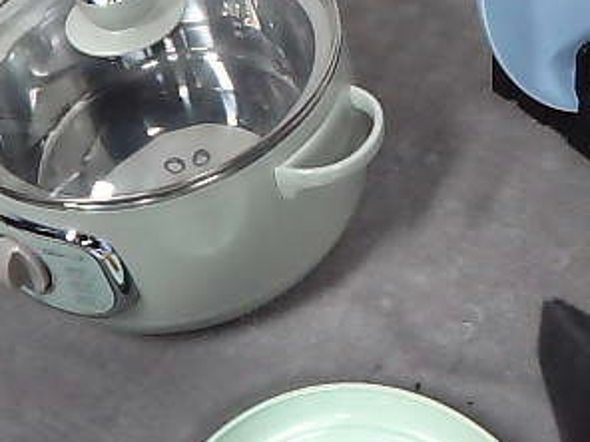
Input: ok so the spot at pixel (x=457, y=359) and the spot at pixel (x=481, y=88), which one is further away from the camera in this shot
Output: spot at pixel (x=481, y=88)
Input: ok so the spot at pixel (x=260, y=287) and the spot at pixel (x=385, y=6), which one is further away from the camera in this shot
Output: spot at pixel (x=385, y=6)
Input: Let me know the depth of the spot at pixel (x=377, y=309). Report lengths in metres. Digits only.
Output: 0.550
